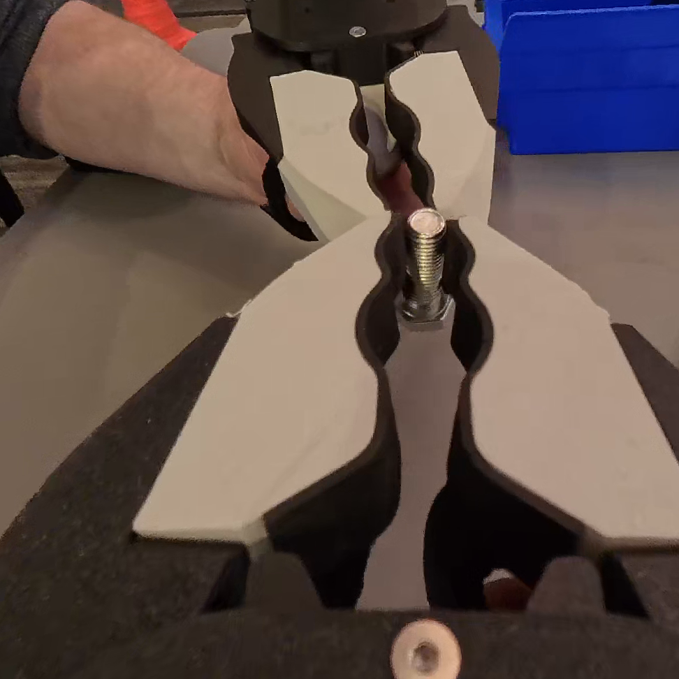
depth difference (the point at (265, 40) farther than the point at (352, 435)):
0.118m
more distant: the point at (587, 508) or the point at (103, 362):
The point at (103, 362)
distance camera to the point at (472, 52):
0.181m
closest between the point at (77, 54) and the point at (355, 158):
The point at (355, 158)
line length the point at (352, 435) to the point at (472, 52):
0.160m
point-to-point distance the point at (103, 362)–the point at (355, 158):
0.204m
